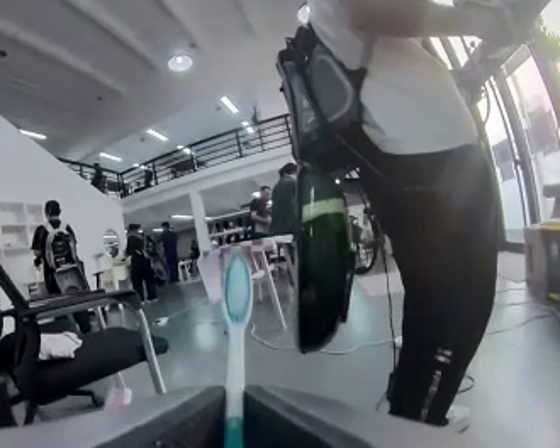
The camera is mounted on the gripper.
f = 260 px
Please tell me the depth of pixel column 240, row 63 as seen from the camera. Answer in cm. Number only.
565
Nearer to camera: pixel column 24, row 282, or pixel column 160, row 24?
pixel column 24, row 282
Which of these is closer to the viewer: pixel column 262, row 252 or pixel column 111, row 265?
pixel column 262, row 252
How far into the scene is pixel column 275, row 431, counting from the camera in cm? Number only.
7
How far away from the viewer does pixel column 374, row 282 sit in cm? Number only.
309
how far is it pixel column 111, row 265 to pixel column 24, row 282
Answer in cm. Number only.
164
